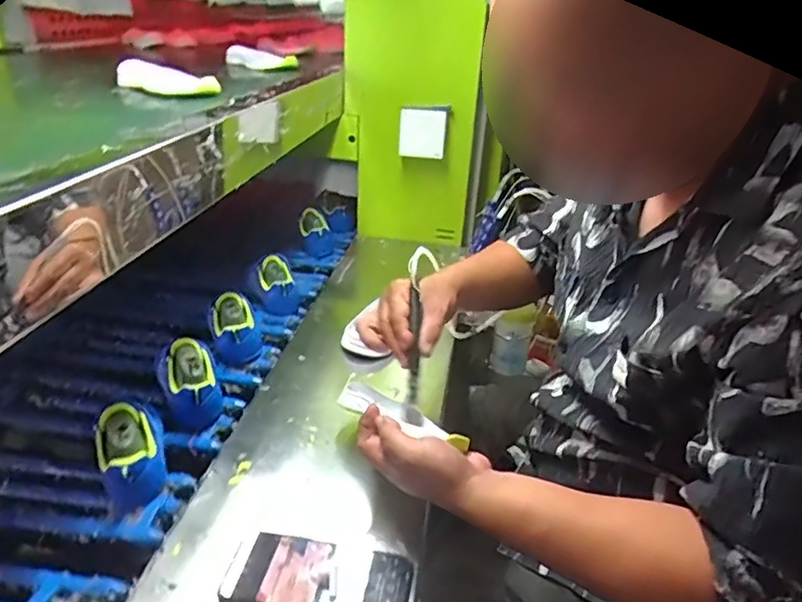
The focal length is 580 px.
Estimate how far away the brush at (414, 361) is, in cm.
64.7
